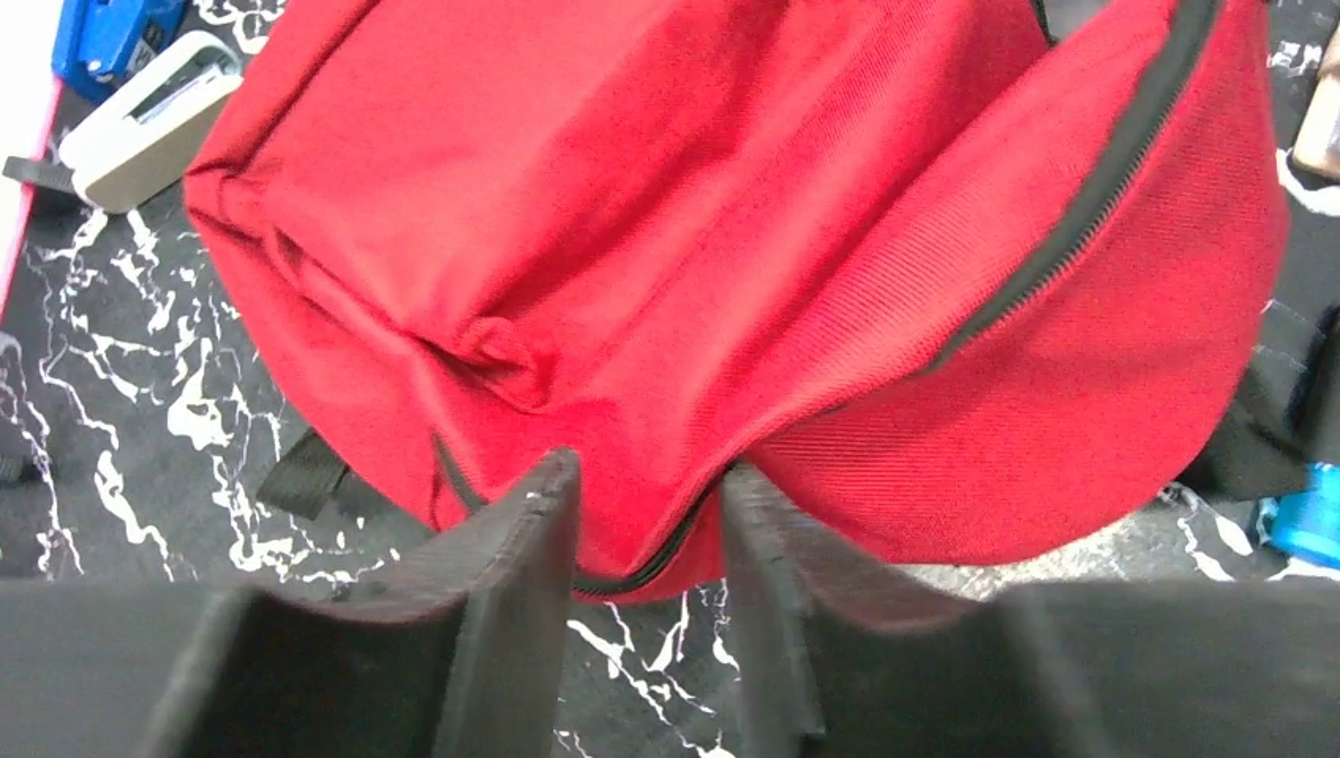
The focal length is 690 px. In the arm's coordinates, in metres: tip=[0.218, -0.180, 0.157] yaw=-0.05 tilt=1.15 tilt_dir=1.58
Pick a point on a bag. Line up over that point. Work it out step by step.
Bag: at (961, 204)
Going straight down, the gripper lands at: (700, 516)
Error right in the picture ≈ 0.068 m
Error up in the picture ≈ 0.052 m
Picture right, in the arm's axes = (cos(yaw), sin(yaw)) = (cos(-0.05), sin(-0.05)) = (0.999, -0.050)
Picture up, in the arm's axes = (-sin(yaw), cos(yaw)) = (0.050, 0.999)
Move = error right * picture right + error up * picture up = 0.068 * (0.999, -0.050) + 0.052 * (0.050, 0.999) = (0.071, 0.049) m
Goal = tip + move = (0.218, -0.180) + (0.071, 0.049) = (0.289, -0.131) m
Length of the move = sqrt(0.071^2 + 0.049^2) = 0.086 m
Lined up before the move (within 0.02 m)? 0.086 >= 0.02, so no
